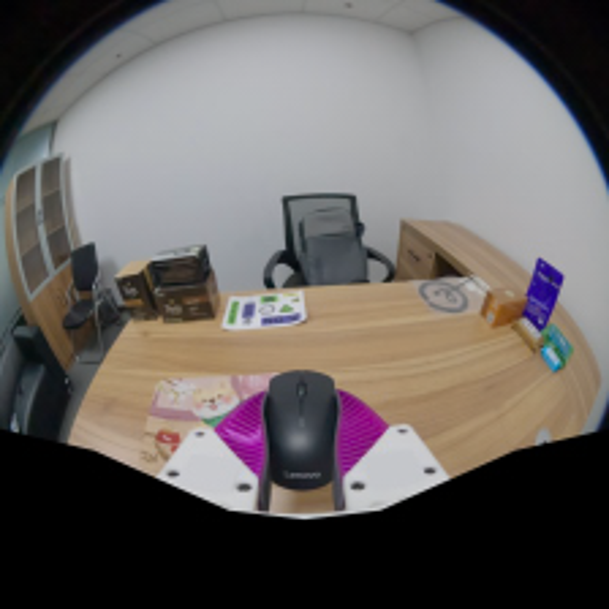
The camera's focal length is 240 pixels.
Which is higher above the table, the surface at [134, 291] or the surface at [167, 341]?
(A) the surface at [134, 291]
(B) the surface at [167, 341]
A
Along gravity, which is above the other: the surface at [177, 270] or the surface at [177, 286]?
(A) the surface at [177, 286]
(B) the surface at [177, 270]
B
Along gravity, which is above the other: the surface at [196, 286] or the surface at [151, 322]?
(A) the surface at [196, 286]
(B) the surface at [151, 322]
A
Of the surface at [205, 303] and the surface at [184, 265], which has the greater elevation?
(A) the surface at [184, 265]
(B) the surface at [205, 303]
A
